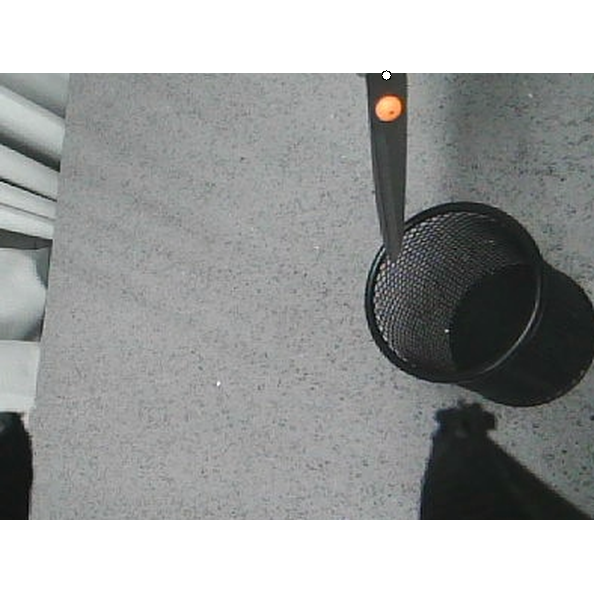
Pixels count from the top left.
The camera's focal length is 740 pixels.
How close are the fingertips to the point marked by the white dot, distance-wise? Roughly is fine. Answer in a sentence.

The distance separating the point marked by the white dot from the fingertips is 200 mm.

